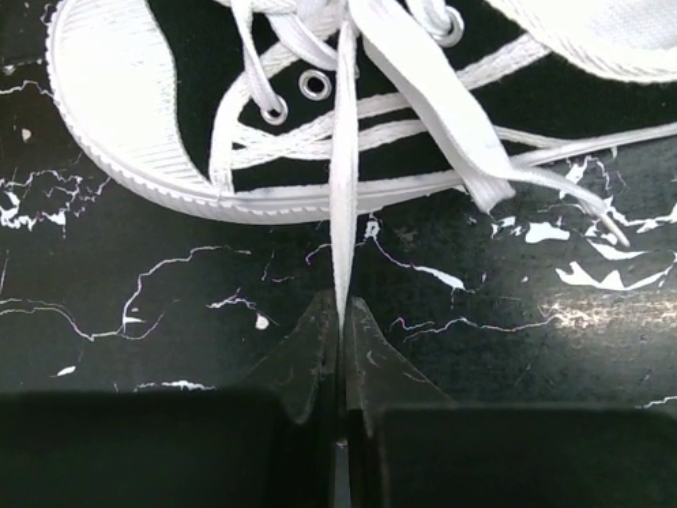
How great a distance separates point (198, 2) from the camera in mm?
150

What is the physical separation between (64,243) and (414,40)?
0.180m

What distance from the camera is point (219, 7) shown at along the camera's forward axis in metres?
0.147

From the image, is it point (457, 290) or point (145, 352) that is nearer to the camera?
point (457, 290)

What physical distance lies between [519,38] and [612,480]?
9.6 centimetres

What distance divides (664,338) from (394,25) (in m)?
0.144

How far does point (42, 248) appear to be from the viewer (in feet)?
0.749

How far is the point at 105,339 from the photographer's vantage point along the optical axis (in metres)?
0.229

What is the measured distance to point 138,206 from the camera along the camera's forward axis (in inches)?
8.46

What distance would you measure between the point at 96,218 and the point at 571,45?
19.0 centimetres

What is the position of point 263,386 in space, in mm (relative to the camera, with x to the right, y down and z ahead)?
(-12, 20, 83)

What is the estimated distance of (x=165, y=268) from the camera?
21.7 centimetres

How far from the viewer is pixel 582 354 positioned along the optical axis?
186mm

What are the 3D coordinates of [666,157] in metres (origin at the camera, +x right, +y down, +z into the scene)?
(0.108, -0.032, 0.169)

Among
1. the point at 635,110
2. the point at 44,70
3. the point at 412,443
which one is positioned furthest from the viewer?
the point at 44,70

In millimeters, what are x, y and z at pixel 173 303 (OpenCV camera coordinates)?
(-67, 20, 219)

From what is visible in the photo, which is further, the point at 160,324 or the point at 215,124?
the point at 160,324

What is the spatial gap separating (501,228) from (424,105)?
8.1cm

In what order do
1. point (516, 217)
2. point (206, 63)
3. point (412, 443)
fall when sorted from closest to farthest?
1. point (412, 443)
2. point (206, 63)
3. point (516, 217)

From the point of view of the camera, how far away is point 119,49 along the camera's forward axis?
6.30 inches

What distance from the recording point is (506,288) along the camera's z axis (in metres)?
0.188

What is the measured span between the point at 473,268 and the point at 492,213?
0.069 ft

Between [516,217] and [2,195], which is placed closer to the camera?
[516,217]
